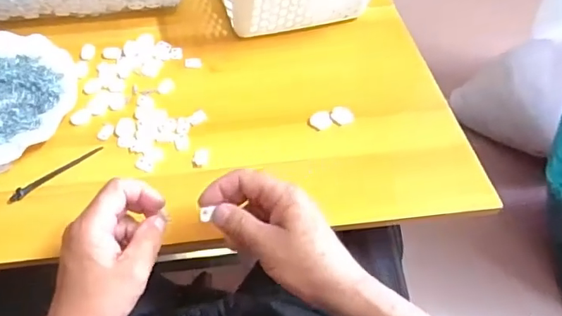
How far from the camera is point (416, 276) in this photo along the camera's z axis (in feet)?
4.131

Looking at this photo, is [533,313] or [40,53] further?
[533,313]

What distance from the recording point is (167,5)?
59.1 centimetres

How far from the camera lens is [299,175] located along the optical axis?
0.528 m

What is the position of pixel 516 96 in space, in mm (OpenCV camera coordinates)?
(482, -137, 1104)

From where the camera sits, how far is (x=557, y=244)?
3.225 ft

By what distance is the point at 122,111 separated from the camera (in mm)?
522

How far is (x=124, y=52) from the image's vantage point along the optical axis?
564mm

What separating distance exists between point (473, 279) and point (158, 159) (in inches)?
34.89

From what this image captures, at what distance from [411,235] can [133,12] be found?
0.887 metres

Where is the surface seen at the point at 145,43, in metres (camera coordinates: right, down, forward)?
(-0.172, -0.143, 0.571)

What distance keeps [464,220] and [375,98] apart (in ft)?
2.181

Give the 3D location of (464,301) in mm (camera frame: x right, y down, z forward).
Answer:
(387, 309, 1184)

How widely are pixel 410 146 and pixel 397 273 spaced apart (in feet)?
0.445

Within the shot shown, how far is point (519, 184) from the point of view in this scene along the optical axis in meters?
1.052

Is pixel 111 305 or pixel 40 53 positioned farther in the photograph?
pixel 40 53

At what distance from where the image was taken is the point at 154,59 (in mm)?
565

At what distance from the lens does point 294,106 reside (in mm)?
560

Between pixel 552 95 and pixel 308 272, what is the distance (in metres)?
0.834

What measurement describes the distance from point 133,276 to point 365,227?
28.4 cm

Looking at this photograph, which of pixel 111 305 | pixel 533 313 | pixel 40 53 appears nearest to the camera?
pixel 111 305

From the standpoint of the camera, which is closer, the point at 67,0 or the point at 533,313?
the point at 67,0

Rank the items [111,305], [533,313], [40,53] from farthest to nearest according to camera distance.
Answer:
[533,313] → [40,53] → [111,305]
